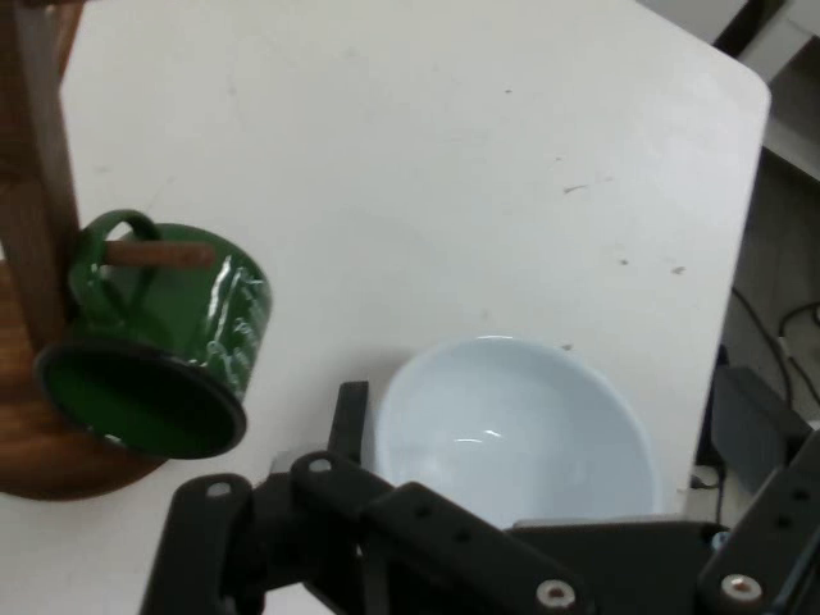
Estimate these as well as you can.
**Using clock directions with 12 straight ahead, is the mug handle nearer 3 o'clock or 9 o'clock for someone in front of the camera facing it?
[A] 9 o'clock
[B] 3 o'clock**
[B] 3 o'clock

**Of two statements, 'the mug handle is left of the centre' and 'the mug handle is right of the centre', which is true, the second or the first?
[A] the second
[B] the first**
[B] the first

